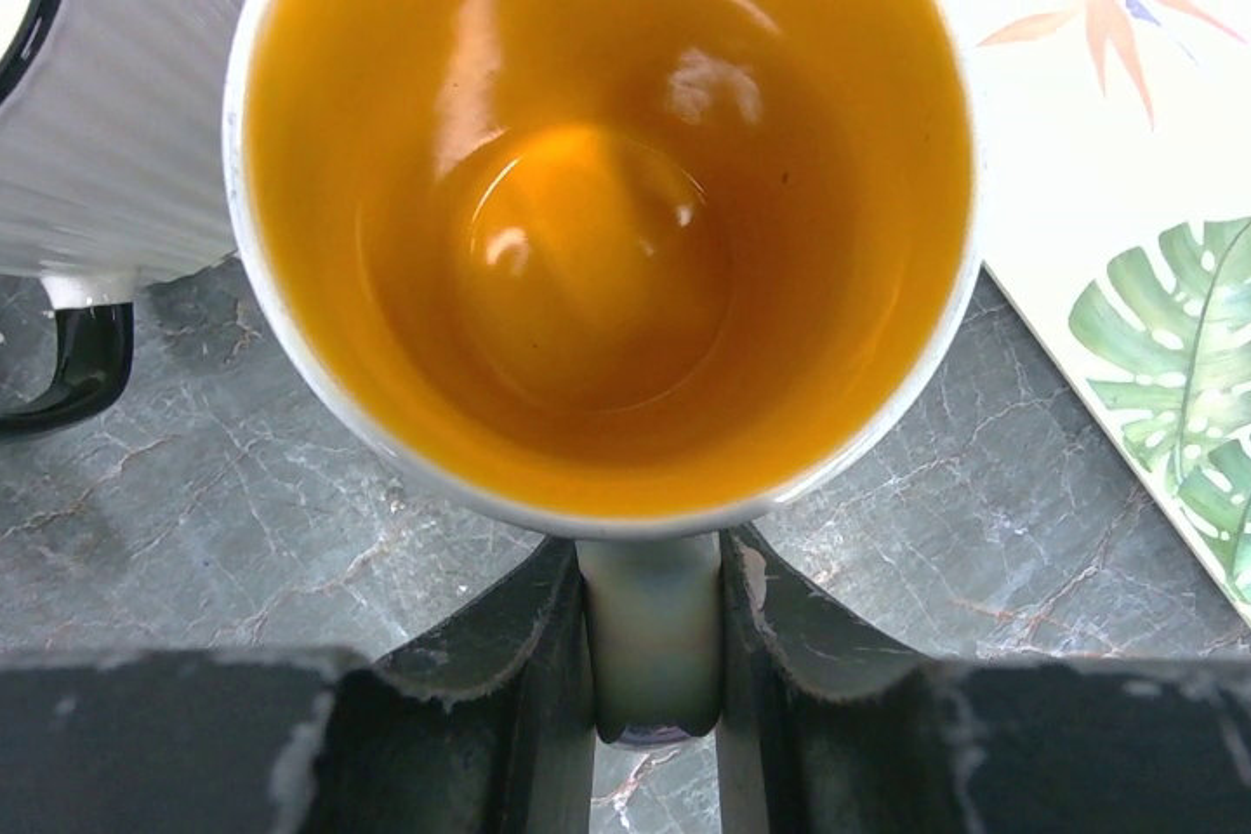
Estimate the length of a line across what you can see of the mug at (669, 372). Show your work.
True span ≈ 7.0 cm
Endpoints: (301, 372), (933, 372)
Span in the image = 933 - 301 = 632 px
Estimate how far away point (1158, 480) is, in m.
0.221
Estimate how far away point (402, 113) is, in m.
0.109
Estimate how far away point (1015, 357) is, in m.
0.219
